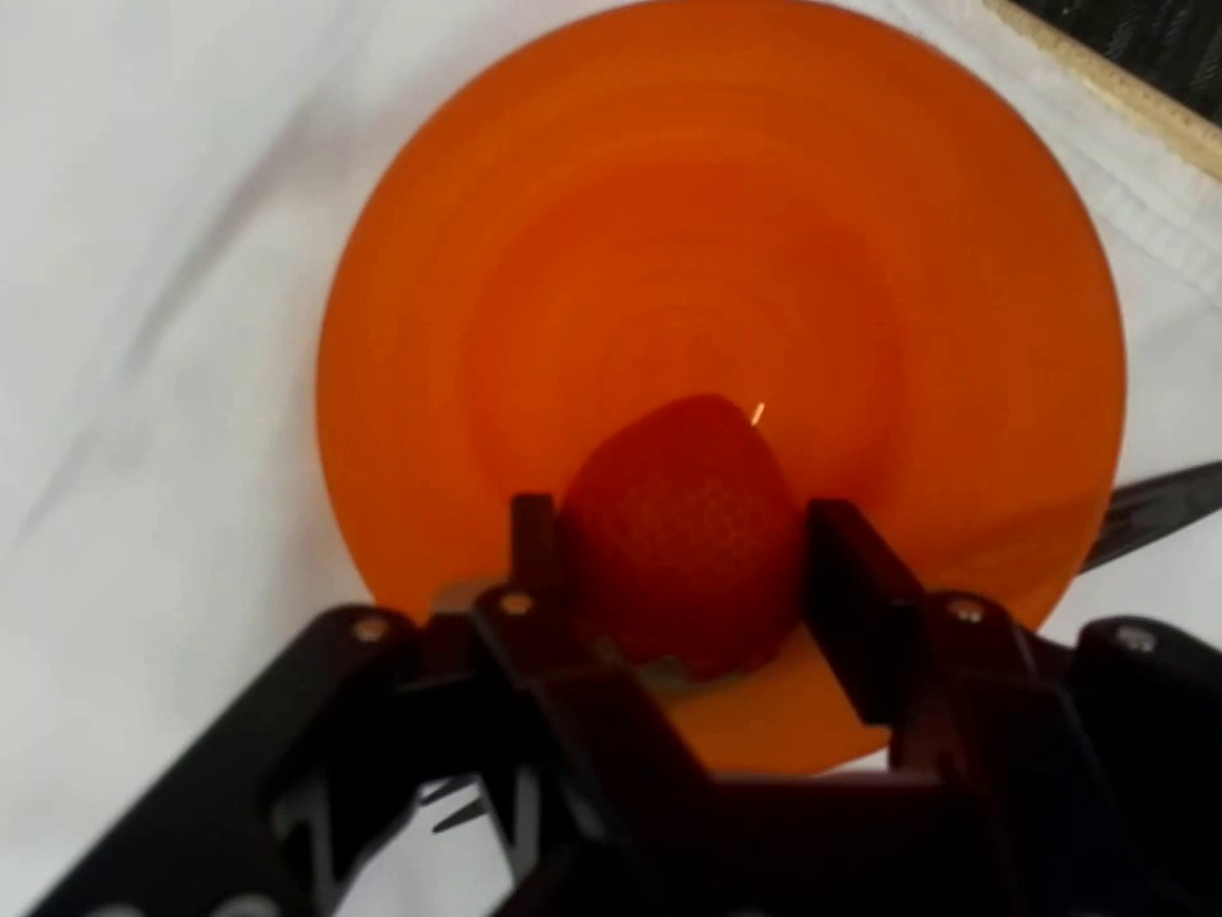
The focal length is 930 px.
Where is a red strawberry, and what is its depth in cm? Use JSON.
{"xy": [680, 517], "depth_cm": 15.0}
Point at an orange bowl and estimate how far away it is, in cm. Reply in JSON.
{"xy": [726, 201], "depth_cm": 16.7}
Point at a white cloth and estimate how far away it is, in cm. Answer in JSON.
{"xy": [36, 189], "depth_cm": 20.2}
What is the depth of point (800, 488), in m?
0.174
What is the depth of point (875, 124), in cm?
15.8
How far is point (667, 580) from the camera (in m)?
0.149
